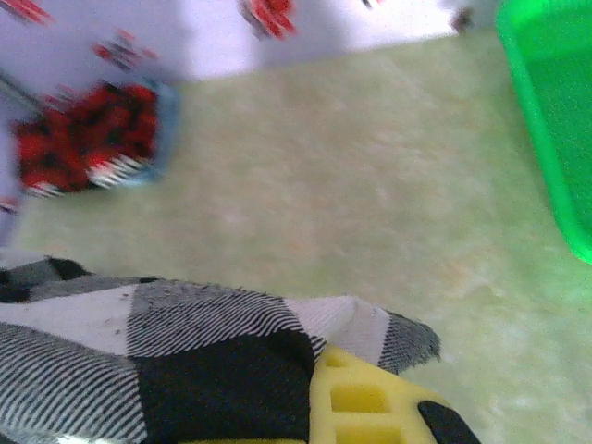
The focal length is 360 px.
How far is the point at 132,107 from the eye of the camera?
1.955 ft

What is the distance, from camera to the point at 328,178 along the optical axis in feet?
1.735

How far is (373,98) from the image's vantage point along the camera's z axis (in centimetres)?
56.2

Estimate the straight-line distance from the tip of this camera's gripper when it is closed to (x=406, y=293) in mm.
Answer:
365

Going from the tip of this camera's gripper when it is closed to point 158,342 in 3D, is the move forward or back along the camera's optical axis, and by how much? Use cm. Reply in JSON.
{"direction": "back", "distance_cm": 2.1}

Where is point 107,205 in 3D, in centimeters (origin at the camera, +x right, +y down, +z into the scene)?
(-34.6, -3.0, 64.8)

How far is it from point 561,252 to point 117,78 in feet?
2.657

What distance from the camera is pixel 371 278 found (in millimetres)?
452

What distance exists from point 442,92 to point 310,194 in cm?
24.6

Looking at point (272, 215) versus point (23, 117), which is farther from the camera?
point (23, 117)

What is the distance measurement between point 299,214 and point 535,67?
0.383m

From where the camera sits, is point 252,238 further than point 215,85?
No

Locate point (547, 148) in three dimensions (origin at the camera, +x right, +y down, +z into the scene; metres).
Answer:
(0.245, -0.073, 0.350)

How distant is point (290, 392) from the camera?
0.220 feet

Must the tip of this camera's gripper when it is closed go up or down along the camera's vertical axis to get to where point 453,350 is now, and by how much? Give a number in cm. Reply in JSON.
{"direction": "down", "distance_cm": 10.4}

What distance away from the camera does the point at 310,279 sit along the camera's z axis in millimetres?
476

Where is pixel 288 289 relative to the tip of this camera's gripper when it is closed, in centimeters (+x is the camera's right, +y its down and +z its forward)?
(-1.6, 5.3, 38.7)

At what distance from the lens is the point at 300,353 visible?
0.075 metres

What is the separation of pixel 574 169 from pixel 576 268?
0.121 m

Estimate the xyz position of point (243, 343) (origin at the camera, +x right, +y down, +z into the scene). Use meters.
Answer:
(-0.011, 0.025, 0.073)

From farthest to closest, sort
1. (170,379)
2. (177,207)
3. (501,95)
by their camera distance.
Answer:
(177,207) → (501,95) → (170,379)

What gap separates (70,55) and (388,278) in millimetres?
714

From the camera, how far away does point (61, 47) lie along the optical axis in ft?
2.192

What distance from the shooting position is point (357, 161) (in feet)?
1.723

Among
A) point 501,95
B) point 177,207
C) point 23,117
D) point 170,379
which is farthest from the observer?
point 23,117

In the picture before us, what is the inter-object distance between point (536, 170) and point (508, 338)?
0.209 metres
